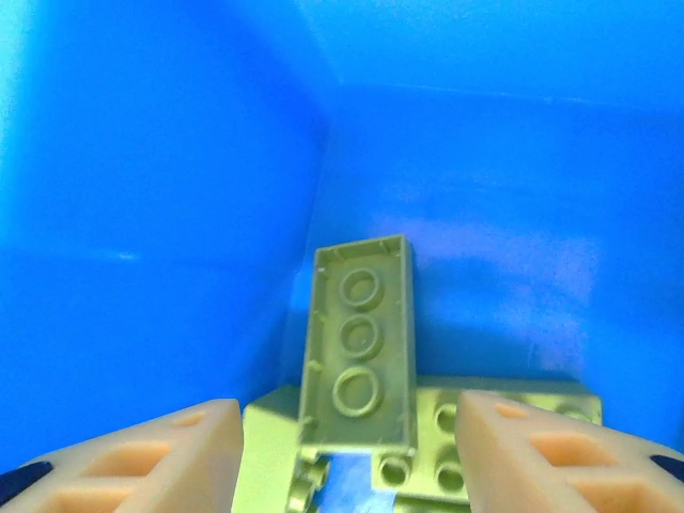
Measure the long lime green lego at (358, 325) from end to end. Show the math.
Real size ≈ 6.2 cm
Opposite edges: (358, 242), (358, 451)
Size in the image = 451 - 242 = 209 px
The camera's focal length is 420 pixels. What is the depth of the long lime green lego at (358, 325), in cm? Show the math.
Distance from the camera = focal length * real size / size in the image = 420 * 6.2 / 209 = 12.5 cm
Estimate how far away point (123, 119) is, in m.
0.071
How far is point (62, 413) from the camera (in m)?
0.070
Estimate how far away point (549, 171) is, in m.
0.135
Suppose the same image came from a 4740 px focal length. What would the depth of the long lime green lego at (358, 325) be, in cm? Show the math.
Distance from the camera = focal length * real size / size in the image = 4740 * 6.2 / 209 = 140.6 cm
